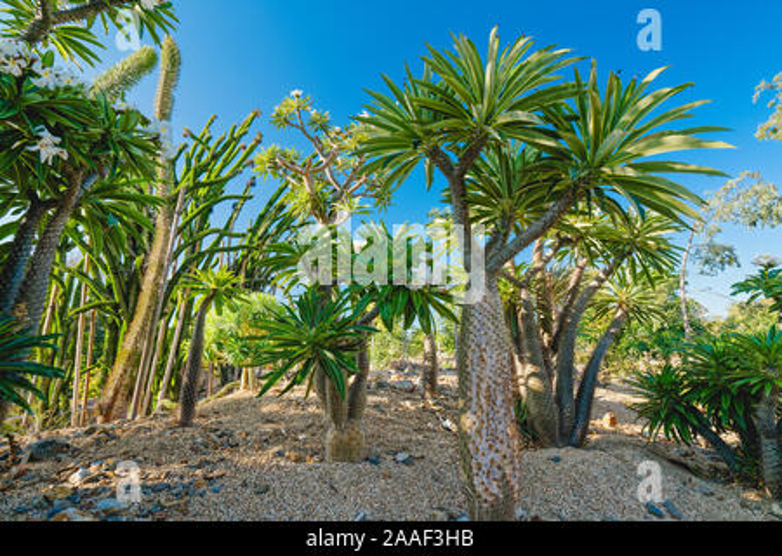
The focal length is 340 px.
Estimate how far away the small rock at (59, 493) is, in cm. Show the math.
Edge pixels: (43, 495), (74, 491)
Actual size ≈ 18.7 cm
Size in pixels = sqrt((74 - 43)^2 + (495 - 491)^2) = 31 px
Distance from the camera = focal length * actual size / size in pixels = 340 * 18.7 / 31 = 205.1 cm
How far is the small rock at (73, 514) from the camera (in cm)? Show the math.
Edge pixels: (50, 518), (96, 518)
Actual size ≈ 24.3 cm
Size in pixels = 96 - 50 = 46 px
Distance from the camera = focal length * actual size / size in pixels = 340 * 24.3 / 46 = 179.6 cm
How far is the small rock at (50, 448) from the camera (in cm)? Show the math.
Edge pixels: (24, 455), (70, 444)
Actual size ≈ 38.3 cm
Size in pixels = sqrt((70 - 24)^2 + (455 - 444)^2) = 47 px
Distance from the camera = focal length * actual size / size in pixels = 340 * 38.3 / 47 = 277.1 cm
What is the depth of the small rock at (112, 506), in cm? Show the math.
Edge pixels: (96, 507), (126, 507)
Actual size ≈ 17.7 cm
Size in pixels = 126 - 96 = 30 px
Distance from the camera = focal length * actual size / size in pixels = 340 * 17.7 / 30 = 200.6 cm
